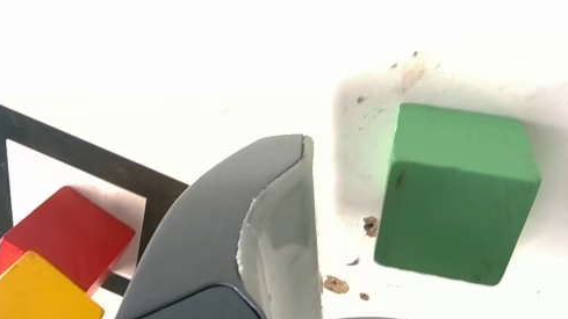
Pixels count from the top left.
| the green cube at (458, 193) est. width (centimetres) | 4.0 |
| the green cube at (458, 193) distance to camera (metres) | 0.126 |
